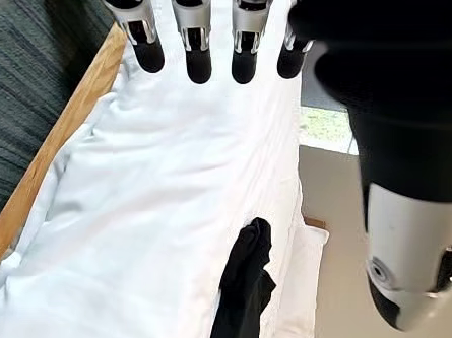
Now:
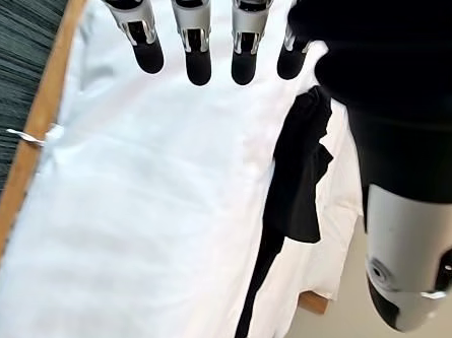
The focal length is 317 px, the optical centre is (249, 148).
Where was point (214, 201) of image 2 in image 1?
[164, 334]
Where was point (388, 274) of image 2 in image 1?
on the gripper
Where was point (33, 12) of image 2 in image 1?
[4, 129]
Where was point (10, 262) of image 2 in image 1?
out of view
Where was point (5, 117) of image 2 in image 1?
out of view
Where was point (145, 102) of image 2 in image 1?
[109, 233]
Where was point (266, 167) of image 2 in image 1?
[215, 296]
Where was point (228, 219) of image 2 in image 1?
out of view
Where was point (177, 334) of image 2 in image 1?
out of view
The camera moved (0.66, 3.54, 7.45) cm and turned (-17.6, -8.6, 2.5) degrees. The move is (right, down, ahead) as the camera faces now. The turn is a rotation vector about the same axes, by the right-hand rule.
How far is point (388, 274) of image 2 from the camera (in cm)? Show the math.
Same point in image 1: it moves with the camera, so can't triangulate
Estimated depth: about 10.2 cm
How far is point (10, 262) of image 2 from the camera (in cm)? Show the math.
Same point in image 1: out of view, so can't triangulate
Estimated depth: about 32.9 cm
